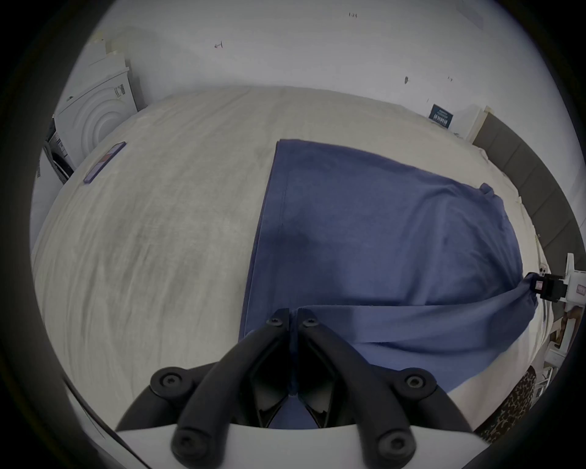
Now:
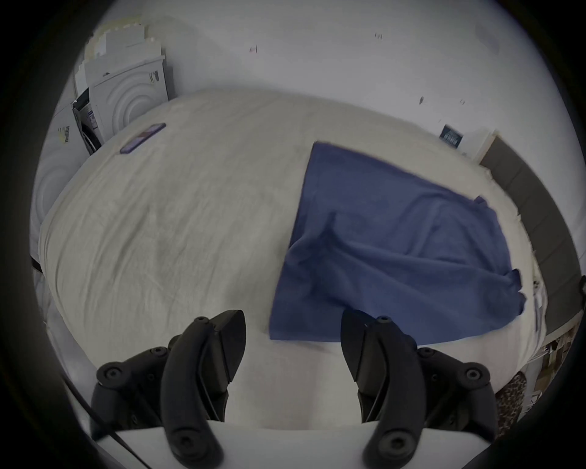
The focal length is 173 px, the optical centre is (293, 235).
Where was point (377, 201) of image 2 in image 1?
[370, 216]
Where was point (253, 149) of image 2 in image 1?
[204, 162]
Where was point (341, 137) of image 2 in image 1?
[316, 129]
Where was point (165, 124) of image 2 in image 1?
[125, 142]
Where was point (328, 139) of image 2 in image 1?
[298, 136]
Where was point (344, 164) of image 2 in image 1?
[320, 165]
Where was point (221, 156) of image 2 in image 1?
[167, 179]
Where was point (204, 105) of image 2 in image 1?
[166, 114]
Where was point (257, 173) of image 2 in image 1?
[204, 198]
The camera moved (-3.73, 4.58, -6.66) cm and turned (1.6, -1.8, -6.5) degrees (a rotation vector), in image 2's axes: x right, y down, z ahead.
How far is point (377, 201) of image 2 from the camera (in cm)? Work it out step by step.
Match in image 1: (370, 216)
Lens distortion: too large to triangulate
Depth ≈ 24.7 cm
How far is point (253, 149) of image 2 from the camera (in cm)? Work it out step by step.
Match in image 1: (204, 162)
Lens distortion: too large to triangulate
Depth ≈ 29.6 cm
